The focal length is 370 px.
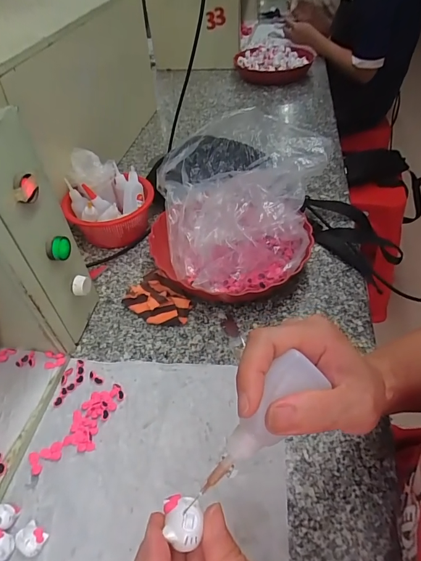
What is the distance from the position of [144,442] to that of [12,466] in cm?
13.9

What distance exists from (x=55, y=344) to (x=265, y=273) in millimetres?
294

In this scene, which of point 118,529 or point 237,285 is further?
point 237,285

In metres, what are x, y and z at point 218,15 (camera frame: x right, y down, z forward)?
(0.024, -0.827, 1.154)

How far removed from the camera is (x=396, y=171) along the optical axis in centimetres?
119.8

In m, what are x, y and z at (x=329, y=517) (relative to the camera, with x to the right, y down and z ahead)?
(0.113, 0.224, 0.350)

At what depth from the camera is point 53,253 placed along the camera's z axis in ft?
1.37

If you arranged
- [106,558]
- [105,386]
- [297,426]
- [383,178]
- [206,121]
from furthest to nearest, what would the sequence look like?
[383,178], [206,121], [105,386], [106,558], [297,426]

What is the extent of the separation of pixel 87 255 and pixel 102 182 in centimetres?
12.6

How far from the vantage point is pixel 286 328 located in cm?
21.0

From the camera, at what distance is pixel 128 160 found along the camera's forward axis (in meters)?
0.86

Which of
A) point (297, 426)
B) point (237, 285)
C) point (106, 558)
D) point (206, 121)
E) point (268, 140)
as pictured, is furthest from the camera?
point (206, 121)

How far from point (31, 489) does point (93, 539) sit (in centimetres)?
8.8

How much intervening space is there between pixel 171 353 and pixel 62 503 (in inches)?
7.82

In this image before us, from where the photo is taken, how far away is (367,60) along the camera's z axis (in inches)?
47.10

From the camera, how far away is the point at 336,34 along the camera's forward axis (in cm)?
124.9

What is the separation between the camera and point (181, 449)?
1.311ft

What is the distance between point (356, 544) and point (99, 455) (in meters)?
0.27

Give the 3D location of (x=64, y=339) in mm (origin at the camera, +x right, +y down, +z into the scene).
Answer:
(-186, 76, 470)

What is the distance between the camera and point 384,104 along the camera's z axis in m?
1.36

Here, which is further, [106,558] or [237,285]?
[237,285]

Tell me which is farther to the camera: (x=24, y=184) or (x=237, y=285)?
(x=237, y=285)

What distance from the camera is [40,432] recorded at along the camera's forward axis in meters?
0.42
